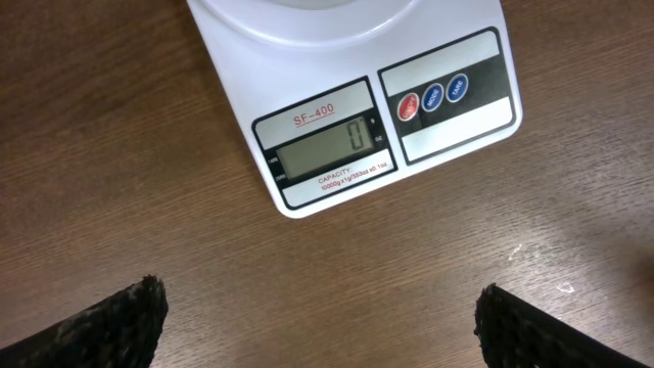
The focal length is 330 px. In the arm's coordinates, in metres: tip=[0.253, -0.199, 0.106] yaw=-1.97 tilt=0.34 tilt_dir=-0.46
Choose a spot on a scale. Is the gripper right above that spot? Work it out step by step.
Scale: at (371, 83)
Where the gripper would land: (321, 217)
Error right in the picture ≈ 0.026 m
Error up in the picture ≈ 0.079 m
Picture right, in the arm's axes = (cos(yaw), sin(yaw)) = (cos(-1.97), sin(-1.97)) = (-0.389, -0.921)
Picture up, in the arm's axes = (-sin(yaw), cos(yaw)) = (0.921, -0.389)
Move = error right * picture right + error up * picture up = 0.026 * (-0.389, -0.921) + 0.079 * (0.921, -0.389) = (0.063, -0.055) m
Target = tip + move = (0.253, -0.199) + (0.063, -0.055) = (0.316, -0.254) m
Length of the move = sqrt(0.063^2 + (-0.055)^2) = 0.084 m
Lined up (within 0.02 m)? 0.084 >= 0.02, so no
